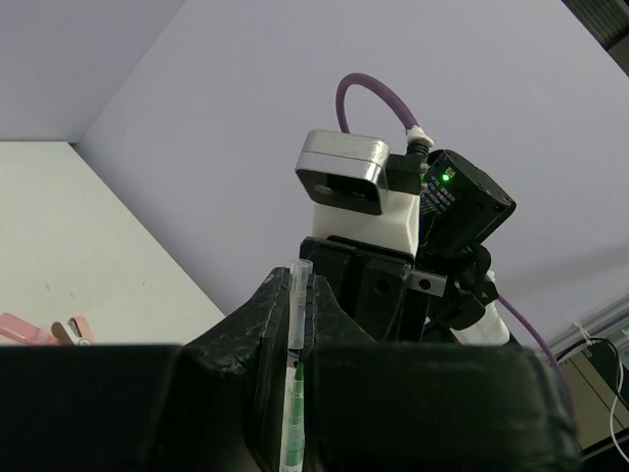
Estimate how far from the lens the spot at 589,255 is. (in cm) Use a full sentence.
From where the picture was taken, the spot at 589,255 is about 73.8cm away.
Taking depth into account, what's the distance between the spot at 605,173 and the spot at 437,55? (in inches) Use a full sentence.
The straight-line distance between the spot at 605,173 and the spot at 437,55 is 14.4in.
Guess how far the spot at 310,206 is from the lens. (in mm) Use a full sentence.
Relative to the camera, the spot at 310,206 sits at a depth of 837mm.
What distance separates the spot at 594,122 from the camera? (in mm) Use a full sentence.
Measured from the camera, the spot at 594,122 is 692mm away.
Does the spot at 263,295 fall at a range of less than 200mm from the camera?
Yes.
